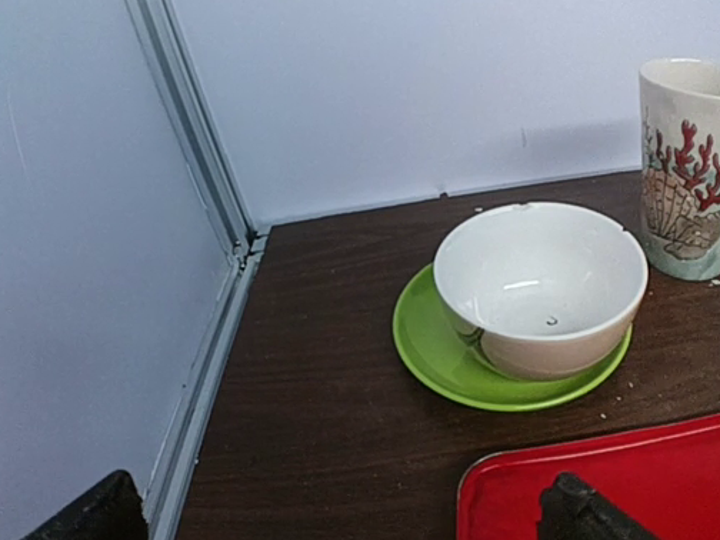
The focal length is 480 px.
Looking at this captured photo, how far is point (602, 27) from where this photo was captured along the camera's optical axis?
14.94 inches

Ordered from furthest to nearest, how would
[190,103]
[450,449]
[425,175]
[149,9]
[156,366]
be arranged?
[425,175] → [190,103] → [149,9] → [156,366] → [450,449]

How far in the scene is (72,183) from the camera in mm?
269

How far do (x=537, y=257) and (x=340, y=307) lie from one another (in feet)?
0.489

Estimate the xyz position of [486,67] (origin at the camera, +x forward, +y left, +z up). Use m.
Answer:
(0.414, -0.120, 0.189)

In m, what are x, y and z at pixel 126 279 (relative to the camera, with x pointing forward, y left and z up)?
(0.318, 0.168, -0.007)

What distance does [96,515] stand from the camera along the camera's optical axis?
0.239 ft

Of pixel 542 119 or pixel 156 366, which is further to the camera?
pixel 542 119

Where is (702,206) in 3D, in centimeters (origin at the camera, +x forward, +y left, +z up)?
(25.3, -21.9, 3.9)

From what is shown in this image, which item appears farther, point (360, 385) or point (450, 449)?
point (360, 385)

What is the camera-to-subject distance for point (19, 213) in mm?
220

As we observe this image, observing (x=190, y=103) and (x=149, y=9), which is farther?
(x=190, y=103)

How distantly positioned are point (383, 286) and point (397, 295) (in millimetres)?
16

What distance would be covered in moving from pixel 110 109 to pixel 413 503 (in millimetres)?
338

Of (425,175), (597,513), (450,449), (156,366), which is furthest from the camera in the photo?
(425,175)

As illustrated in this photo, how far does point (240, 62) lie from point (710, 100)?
391mm

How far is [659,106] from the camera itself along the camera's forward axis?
0.243 meters

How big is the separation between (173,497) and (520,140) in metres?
0.430

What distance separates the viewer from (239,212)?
0.502 metres

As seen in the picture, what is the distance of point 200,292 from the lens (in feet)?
1.397

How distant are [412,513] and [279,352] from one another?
0.512 ft

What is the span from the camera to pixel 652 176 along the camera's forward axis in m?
0.280

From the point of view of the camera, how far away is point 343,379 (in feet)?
0.986
